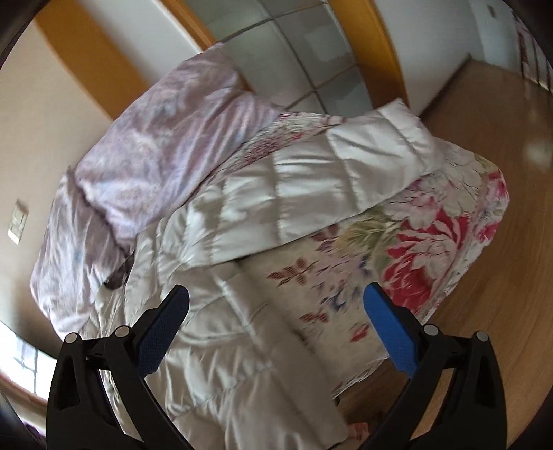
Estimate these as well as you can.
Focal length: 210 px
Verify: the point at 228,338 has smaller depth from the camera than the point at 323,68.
Yep.

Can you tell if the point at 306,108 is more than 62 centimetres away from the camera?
Yep.

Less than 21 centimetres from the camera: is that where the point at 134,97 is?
Nope.

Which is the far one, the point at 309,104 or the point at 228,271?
The point at 309,104.

